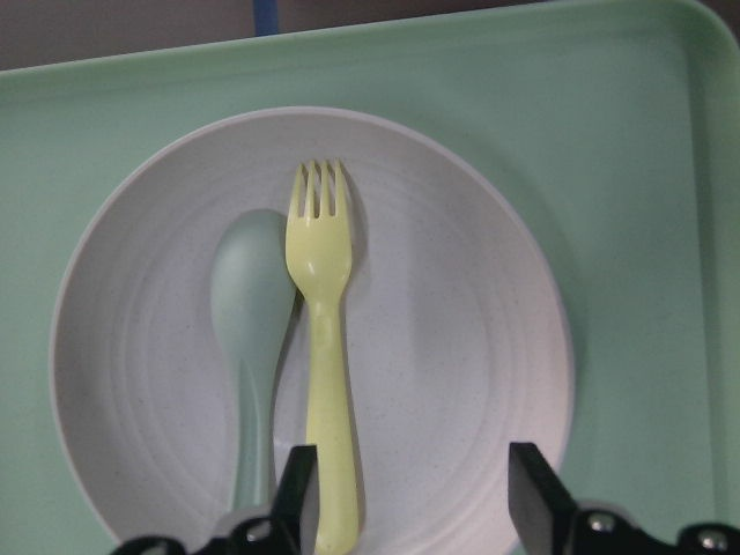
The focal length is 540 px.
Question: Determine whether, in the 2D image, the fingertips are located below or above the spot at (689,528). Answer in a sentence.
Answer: In the 2D image, the fingertips are above the spot at (689,528).

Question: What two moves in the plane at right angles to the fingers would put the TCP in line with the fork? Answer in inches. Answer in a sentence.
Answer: Centering the claw on the fork means moving it 1 in left and 3 in up.

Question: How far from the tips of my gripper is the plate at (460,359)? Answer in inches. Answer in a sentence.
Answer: The straight-line distance between the gripper tips and the plate is 3 in.

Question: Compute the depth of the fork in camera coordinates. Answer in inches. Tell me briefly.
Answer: The fork lies at roughly 8 in from the camera.

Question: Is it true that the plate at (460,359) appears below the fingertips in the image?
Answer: No.

